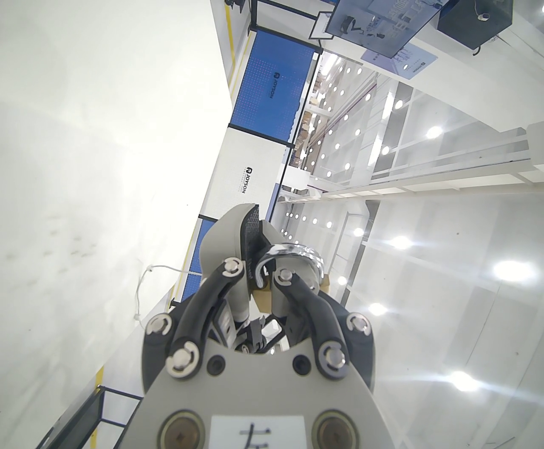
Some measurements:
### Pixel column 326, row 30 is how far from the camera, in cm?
210 cm

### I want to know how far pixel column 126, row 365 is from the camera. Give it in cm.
221 cm

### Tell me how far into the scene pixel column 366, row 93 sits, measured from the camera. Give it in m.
5.95 m

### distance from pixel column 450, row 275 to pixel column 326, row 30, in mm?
5080 mm

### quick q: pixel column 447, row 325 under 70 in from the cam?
no

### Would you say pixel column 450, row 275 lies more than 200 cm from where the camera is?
yes

